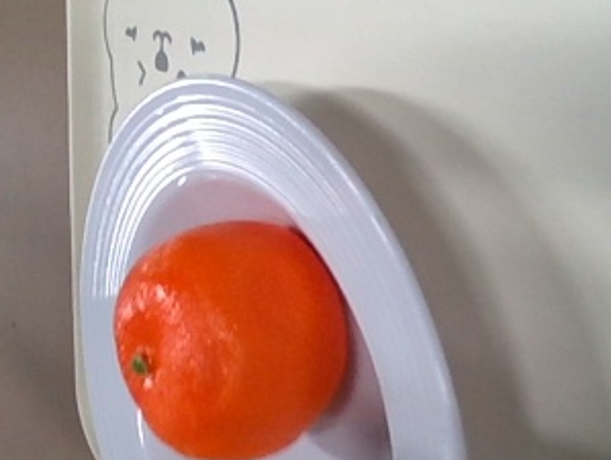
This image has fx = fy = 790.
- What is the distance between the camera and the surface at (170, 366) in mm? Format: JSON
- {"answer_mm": 217}
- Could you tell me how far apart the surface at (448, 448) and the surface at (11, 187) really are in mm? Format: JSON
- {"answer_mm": 430}
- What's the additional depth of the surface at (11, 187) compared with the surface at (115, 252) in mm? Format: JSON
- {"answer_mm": 219}
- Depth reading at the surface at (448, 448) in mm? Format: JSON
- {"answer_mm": 172}
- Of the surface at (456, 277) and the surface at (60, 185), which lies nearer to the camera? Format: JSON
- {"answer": "surface at (456, 277)"}
